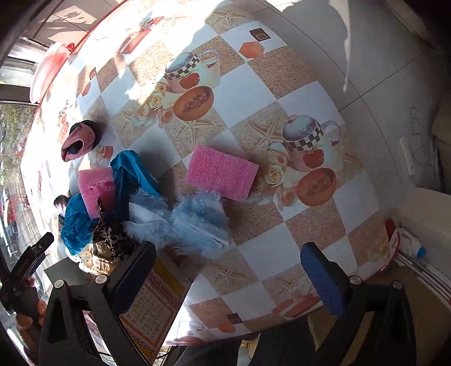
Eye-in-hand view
I'm curious how long the pink sponge is. Measure in cm. Just the number.
6.9
Tell me if the pink sponge would slide into a 2.2 centimetres opening without touching the sides.
no
Not the pixel distance, the real one: how far is the pale blue fluffy cloth at (191, 220) from the patterned box at (158, 309) in cm? Just the number.
11.1
If I'm looking through this camera, how far away is the patterned box in cm? Just the number.
14.7
